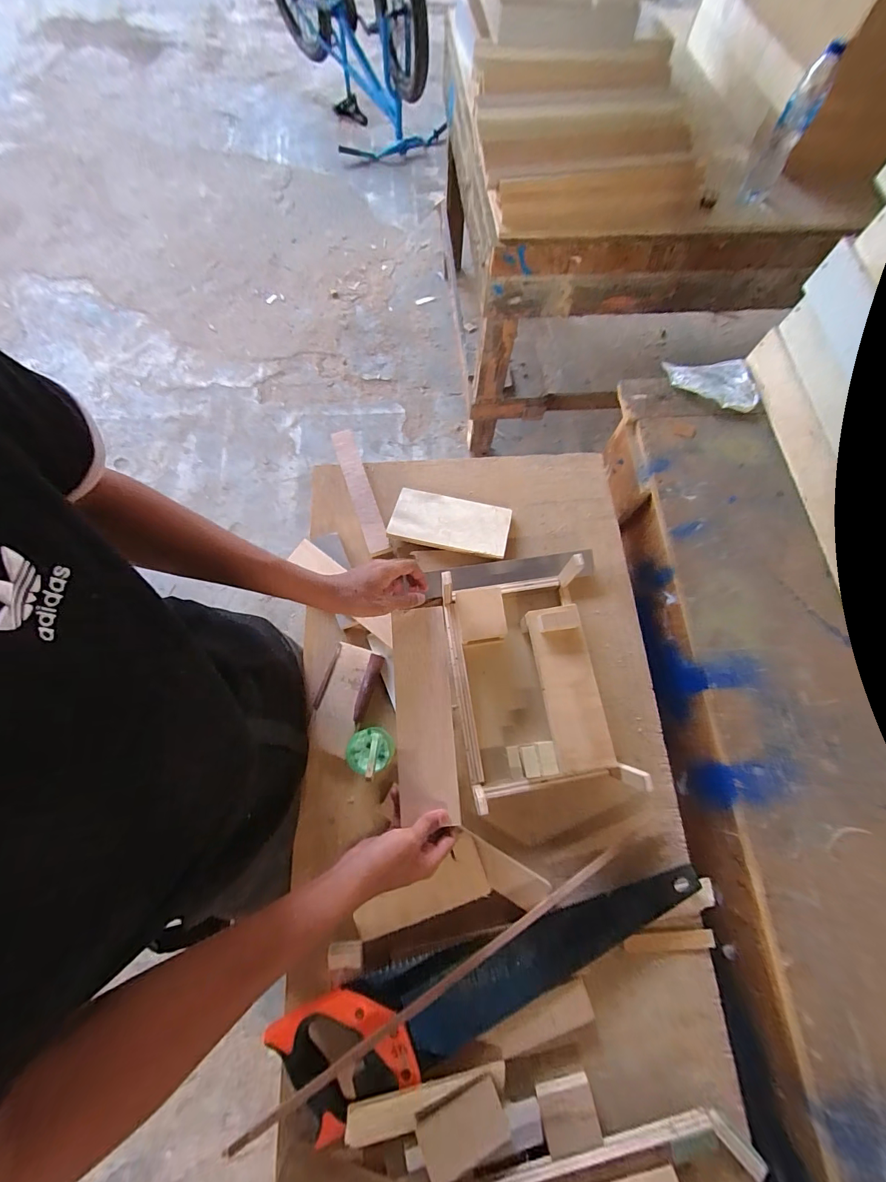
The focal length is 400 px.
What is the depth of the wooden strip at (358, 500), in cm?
69.9
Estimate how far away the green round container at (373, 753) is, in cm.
56.0
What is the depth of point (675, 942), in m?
0.497
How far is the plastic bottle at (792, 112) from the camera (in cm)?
91.3
